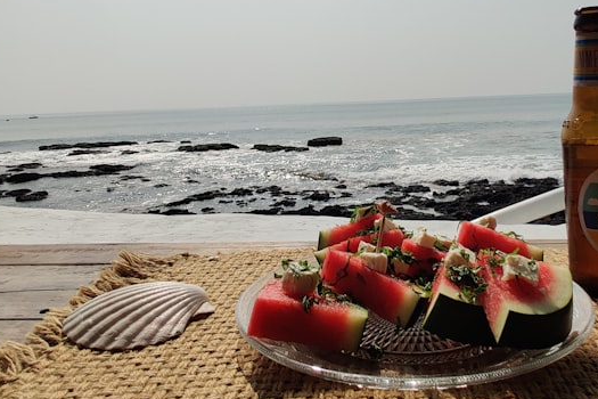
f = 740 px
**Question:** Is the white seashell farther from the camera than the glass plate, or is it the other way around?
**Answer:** The white seashell

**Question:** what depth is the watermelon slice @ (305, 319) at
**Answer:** 0.440 metres

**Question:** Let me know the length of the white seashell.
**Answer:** 0.103 metres

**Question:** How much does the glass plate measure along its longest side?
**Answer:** 0.193 metres

